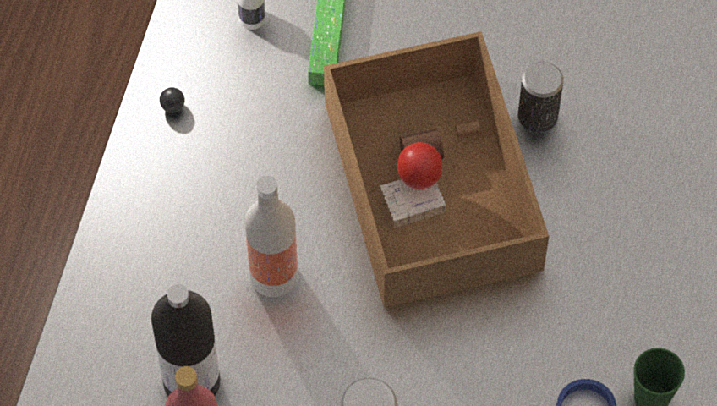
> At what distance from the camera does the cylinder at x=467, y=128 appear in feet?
12.3 ft.
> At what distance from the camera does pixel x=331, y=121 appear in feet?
12.4 ft.
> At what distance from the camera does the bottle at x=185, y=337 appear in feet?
11.0 ft.
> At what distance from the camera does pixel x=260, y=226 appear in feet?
11.4 ft.
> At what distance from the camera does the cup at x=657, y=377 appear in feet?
11.7 ft.
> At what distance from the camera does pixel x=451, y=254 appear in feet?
11.6 ft.
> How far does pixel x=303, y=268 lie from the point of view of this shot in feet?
12.0 ft.
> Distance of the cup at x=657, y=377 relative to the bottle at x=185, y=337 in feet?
2.4 ft.
